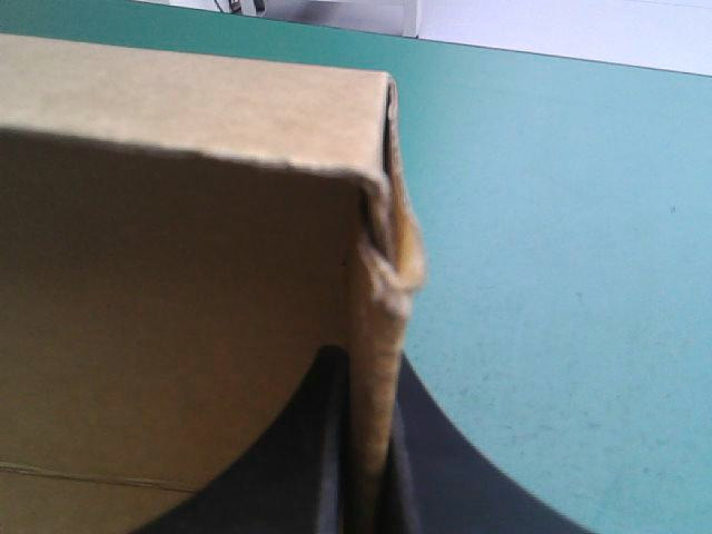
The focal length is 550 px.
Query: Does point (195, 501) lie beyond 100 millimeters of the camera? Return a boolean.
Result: False
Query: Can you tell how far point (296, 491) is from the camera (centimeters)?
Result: ~6.8 centimeters.
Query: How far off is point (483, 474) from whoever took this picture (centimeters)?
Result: ~7.3 centimeters.
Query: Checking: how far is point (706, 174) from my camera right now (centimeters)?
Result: ~36.0 centimeters.
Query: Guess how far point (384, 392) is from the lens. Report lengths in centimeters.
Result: ~8.1 centimeters.
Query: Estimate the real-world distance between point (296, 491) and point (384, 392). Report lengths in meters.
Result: ~0.019 meters.
